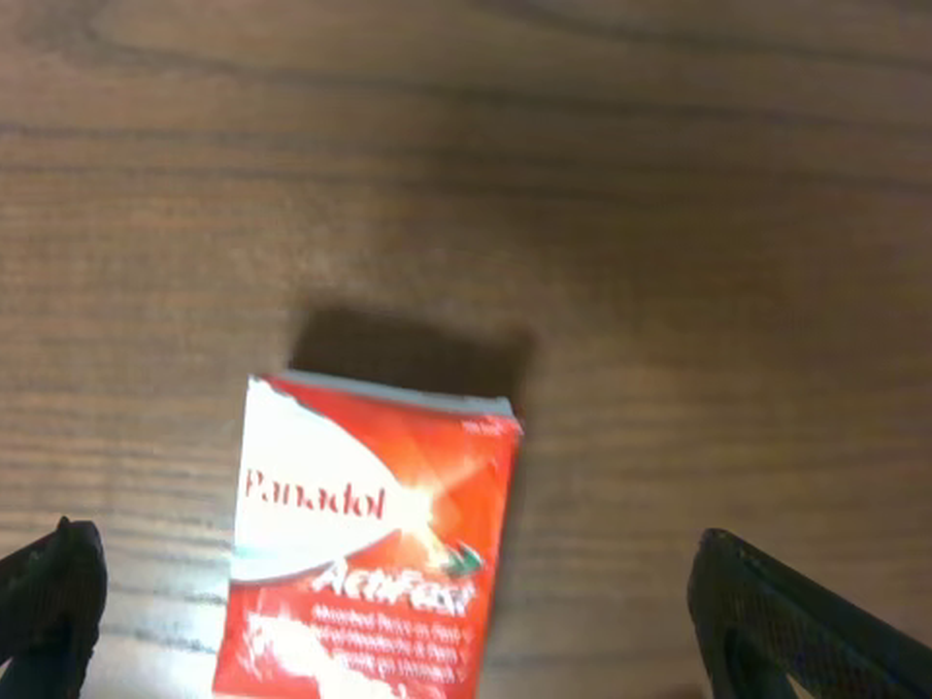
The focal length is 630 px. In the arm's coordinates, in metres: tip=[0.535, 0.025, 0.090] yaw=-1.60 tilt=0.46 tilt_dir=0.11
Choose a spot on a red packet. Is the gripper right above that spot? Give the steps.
Red packet: at (377, 465)
Spot straight below the gripper: (413, 492)
Error right in the picture ≈ -0.009 m
Error up in the picture ≈ 0.007 m
Picture right, in the arm's axes = (cos(yaw), sin(yaw)) = (cos(-1.60), sin(-1.60)) = (-0.029, -1.000)
Picture up, in the arm's axes = (-sin(yaw), cos(yaw)) = (1.000, -0.029)
Move = error right * picture right + error up * picture up = -0.009 * (-0.029, -1.000) + 0.007 * (1.000, -0.029) = (0.007, 0.009) m
Goal = tip + move = (0.535, 0.025) + (0.007, 0.009) = (0.542, 0.034) m
Length of the move = sqrt(0.007^2 + 0.009^2) = 0.011 m
Lined up (within 0.02 m)? 0.011 < 0.02, so yes
